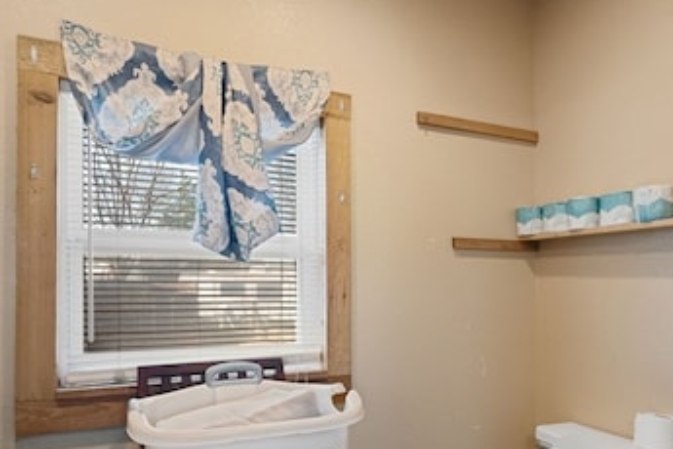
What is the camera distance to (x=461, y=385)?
2.03m

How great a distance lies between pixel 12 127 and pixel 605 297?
194cm

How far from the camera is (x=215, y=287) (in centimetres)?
183

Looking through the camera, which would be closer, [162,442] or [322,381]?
[162,442]

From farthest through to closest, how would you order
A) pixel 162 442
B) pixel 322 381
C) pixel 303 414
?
pixel 322 381
pixel 303 414
pixel 162 442

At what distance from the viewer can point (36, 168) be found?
1.62 meters

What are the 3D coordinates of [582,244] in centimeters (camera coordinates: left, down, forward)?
(-96, 8, 199)

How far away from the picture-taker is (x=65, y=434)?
1.58 m

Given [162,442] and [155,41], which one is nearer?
[162,442]

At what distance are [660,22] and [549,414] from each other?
1.51 metres

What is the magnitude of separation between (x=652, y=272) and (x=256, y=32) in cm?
155

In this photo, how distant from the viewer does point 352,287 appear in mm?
1912

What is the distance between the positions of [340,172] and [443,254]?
1.70 ft

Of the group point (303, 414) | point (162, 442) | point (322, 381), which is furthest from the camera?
point (322, 381)

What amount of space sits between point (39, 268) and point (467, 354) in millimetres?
1454

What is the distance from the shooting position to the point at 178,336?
178 cm

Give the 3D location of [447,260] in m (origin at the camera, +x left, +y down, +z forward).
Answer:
(-0.44, 0.15, 2.07)

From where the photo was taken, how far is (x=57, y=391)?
1.57 meters

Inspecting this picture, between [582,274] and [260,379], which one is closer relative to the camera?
[260,379]

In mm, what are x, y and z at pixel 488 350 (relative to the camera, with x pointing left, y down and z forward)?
(-625, 515, 2098)

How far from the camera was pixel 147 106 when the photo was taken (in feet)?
5.51

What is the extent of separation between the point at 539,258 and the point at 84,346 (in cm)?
171

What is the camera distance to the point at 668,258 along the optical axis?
1.65 meters
